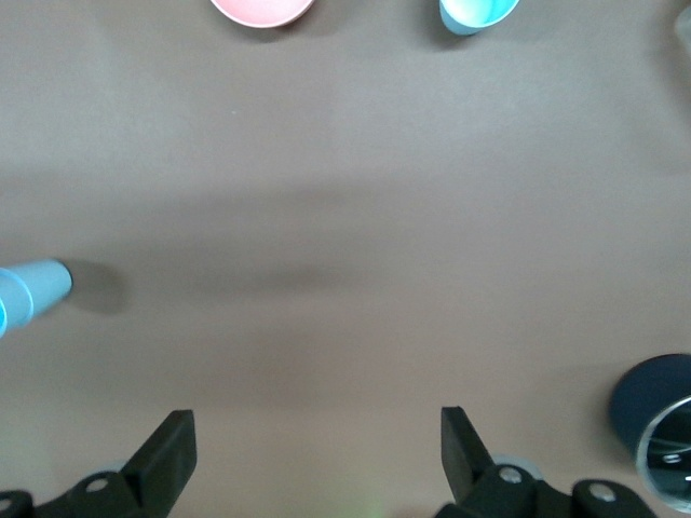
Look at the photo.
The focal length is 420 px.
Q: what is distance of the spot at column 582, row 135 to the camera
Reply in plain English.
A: Somewhere near 18.5 inches.
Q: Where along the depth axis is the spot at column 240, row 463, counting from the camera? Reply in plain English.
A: 25.5 inches.
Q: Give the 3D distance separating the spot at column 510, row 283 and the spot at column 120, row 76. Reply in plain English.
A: Just about 21.4 inches.
